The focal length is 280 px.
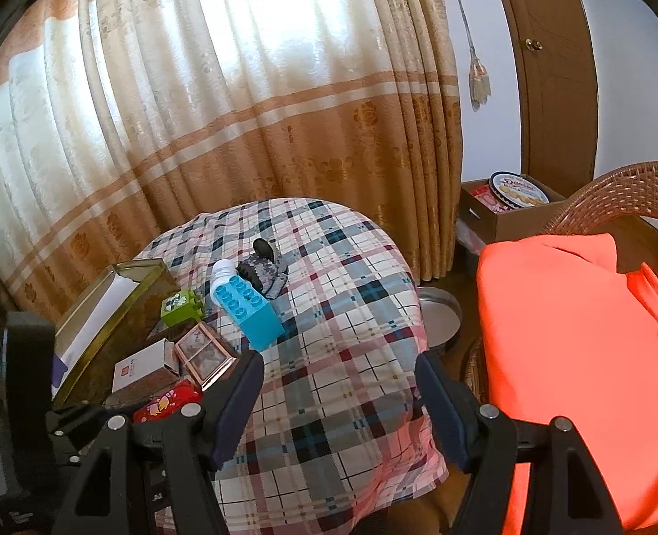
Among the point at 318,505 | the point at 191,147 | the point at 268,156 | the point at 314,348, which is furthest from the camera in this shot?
the point at 268,156

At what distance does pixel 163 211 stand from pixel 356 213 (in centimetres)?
57.1

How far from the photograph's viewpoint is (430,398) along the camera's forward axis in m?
0.09

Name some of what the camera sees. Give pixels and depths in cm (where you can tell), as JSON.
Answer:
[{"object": "orange cushion", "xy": [583, 332]}, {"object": "wicker chair", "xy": [628, 188]}, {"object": "biscuit tin", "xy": [517, 188], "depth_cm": 81.6}, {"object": "red brick", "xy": [167, 404], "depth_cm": 16.0}]

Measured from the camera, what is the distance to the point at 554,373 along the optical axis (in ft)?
0.76

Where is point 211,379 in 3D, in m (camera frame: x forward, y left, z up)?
(0.191, 0.093, -0.086)

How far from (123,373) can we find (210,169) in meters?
0.55

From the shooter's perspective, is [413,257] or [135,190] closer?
[135,190]

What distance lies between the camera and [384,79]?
0.58 m

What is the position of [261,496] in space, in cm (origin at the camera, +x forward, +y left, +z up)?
(11.6, 4.1, -13.2)

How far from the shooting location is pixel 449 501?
0.42 meters

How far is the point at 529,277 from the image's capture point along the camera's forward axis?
332mm

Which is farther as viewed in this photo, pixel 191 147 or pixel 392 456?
pixel 191 147

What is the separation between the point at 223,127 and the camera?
54.8 centimetres

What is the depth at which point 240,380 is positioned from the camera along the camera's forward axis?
8.9 centimetres

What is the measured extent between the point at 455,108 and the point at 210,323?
2.640ft

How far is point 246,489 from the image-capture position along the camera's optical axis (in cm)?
12.1

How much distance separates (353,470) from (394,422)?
0.04 metres
